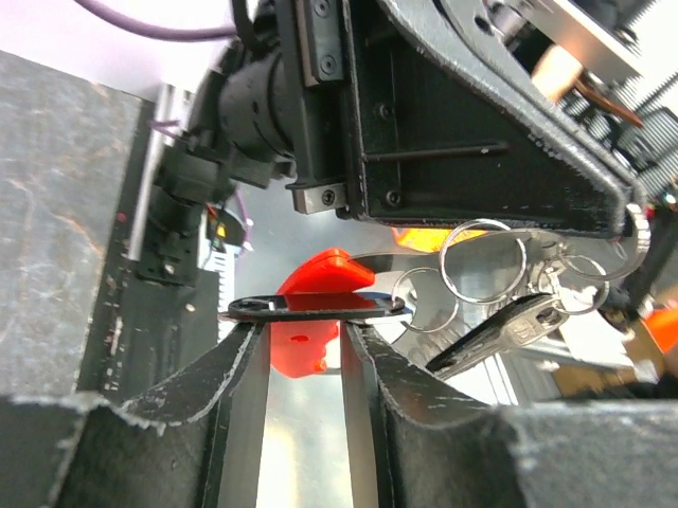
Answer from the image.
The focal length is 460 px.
The spot at pixel [552, 385] vs the dark flat key @ [315, 307]: is the first one nearer the camera?

no

The spot at pixel [456, 56] vs the spot at pixel [574, 355]: is the first one nearer the camera?

yes

The spot at pixel [522, 141] vs the spot at pixel [621, 305]: is the first one nearer the camera?

yes

The spot at pixel [499, 186] vs the spot at pixel [656, 273]: is the first one nearer the camera?

yes

Can you measure the spot at pixel [574, 355] to the dark flat key @ [315, 307]?

83.6 centimetres

